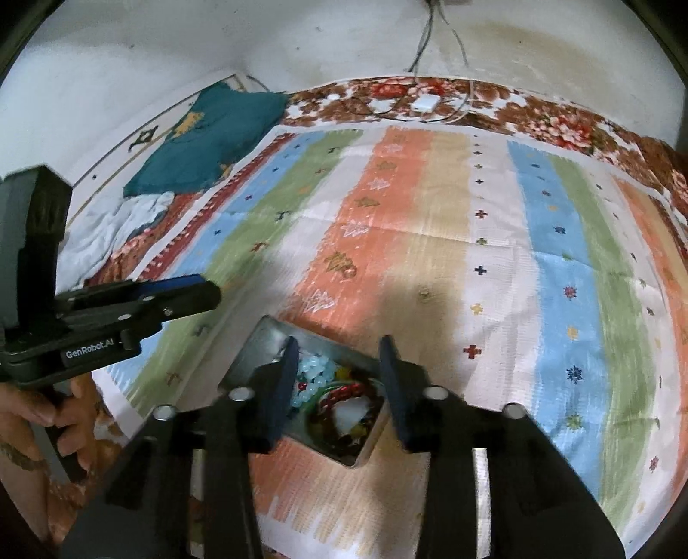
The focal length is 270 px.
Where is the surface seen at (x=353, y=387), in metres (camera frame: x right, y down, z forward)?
(0.010, 0.102, 0.240)

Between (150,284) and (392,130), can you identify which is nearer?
(150,284)

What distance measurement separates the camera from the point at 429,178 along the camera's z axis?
459 millimetres

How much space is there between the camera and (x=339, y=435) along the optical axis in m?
0.227

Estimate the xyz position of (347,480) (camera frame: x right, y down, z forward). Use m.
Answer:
(0.004, 0.185, 0.195)

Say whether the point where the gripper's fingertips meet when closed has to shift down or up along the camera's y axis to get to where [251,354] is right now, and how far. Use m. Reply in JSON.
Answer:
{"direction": "down", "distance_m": 0.036}

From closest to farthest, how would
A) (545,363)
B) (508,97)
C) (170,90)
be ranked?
(545,363)
(508,97)
(170,90)

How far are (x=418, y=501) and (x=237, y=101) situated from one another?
3.871 feet

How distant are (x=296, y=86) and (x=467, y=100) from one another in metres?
0.753

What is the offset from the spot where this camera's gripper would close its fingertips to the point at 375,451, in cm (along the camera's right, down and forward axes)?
(2.9, 12.2, 8.1)

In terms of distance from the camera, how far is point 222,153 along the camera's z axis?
638mm

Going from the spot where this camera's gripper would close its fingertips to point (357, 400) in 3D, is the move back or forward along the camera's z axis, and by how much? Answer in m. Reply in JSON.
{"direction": "forward", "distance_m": 0.115}

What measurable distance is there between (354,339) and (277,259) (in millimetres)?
180

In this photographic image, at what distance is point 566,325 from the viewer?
0.236 m

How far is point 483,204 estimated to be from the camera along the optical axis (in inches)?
15.23

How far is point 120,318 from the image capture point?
0.290ft

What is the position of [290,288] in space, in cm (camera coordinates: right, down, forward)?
(-7.0, 0.9, 35.3)

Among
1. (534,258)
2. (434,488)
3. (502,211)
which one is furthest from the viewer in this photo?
(502,211)

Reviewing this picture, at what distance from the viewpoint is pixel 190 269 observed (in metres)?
0.427

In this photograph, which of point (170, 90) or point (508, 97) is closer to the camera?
point (508, 97)

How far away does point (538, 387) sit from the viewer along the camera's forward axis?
203 millimetres

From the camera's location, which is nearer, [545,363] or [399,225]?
[545,363]

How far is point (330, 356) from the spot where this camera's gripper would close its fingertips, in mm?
136

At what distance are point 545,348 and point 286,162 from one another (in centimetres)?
65.4

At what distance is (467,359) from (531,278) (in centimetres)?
15.1

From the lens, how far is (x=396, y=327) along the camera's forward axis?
0.292 metres

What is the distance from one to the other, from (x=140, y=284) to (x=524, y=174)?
633 millimetres
